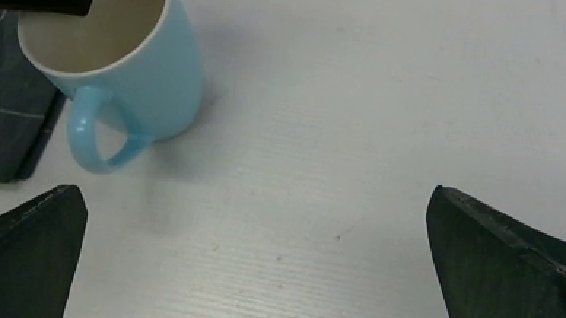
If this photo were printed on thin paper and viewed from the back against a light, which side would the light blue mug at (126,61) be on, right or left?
right
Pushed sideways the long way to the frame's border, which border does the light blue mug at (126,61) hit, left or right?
right
